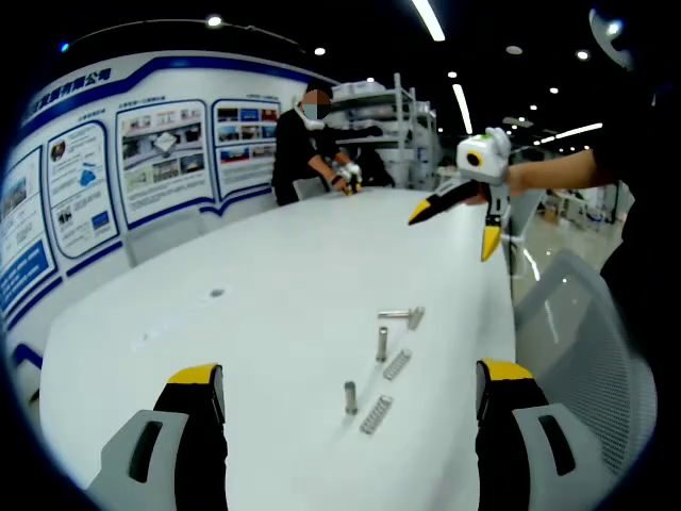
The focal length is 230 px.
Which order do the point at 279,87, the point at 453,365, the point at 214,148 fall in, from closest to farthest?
1. the point at 453,365
2. the point at 214,148
3. the point at 279,87

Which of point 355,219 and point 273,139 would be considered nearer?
point 355,219

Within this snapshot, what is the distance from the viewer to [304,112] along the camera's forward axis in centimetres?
123.8

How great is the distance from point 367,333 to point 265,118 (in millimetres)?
2729

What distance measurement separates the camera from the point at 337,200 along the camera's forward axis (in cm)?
138.2

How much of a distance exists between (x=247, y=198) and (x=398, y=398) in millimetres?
2517

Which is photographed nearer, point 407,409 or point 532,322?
point 407,409

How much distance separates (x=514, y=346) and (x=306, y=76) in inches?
142.45

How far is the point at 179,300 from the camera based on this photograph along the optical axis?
433 mm

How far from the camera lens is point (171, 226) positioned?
0.792 metres

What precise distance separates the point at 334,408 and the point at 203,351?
0.237 m

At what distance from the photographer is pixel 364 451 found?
174mm

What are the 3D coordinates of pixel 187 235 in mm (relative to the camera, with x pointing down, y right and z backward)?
(-118, -742, -866)

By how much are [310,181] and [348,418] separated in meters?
1.534

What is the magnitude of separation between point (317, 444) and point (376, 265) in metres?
0.429

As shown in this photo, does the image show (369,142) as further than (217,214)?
Yes

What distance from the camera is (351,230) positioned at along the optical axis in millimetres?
811

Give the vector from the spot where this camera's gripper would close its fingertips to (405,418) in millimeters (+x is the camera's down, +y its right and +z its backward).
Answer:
(123, 65, -92)

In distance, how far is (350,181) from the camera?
149.8 centimetres

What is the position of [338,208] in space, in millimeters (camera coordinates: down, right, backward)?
(-277, -39, -1164)

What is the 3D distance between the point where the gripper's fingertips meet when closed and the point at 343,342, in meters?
0.225

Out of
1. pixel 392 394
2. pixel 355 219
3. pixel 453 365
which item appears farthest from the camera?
pixel 355 219

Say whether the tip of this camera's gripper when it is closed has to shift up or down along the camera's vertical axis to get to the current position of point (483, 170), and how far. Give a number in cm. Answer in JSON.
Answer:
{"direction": "up", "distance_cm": 18.9}

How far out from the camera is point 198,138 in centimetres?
158.0

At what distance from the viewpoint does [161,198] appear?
143.5cm

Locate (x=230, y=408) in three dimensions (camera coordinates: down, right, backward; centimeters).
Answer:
(18.8, -14.8, -21.6)

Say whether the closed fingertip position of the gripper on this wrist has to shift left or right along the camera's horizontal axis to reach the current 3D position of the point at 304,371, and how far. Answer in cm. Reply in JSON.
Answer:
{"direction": "left", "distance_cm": 6.1}
